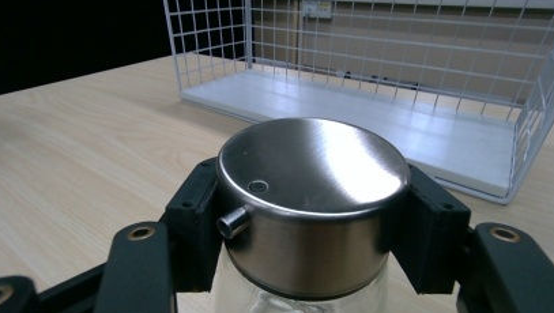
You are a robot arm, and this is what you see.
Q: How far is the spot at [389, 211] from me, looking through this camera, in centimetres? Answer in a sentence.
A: The spot at [389, 211] sits 6.8 cm from the camera.
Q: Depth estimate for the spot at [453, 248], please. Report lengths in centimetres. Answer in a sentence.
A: Seen from the camera, the spot at [453, 248] lies at a depth of 7.1 cm.
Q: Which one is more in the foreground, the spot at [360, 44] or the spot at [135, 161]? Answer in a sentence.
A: From the camera's viewpoint, the closer of the spot at [360, 44] and the spot at [135, 161] is the spot at [135, 161].
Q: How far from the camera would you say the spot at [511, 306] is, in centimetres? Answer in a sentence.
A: Relative to the camera, the spot at [511, 306] sits at a depth of 4.9 cm.
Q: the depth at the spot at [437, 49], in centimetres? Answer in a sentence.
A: The range from the camera to the spot at [437, 49] is 139.5 cm.
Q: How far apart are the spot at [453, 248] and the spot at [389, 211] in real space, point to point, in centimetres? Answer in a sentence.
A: Taking depth into account, the spot at [453, 248] and the spot at [389, 211] are 1.9 cm apart.
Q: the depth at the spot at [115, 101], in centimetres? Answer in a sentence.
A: In this image, the depth of the spot at [115, 101] is roughly 43.1 cm.
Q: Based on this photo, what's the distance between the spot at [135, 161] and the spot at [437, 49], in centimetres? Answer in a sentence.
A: The vector from the spot at [135, 161] to the spot at [437, 49] has a length of 151.1 cm.
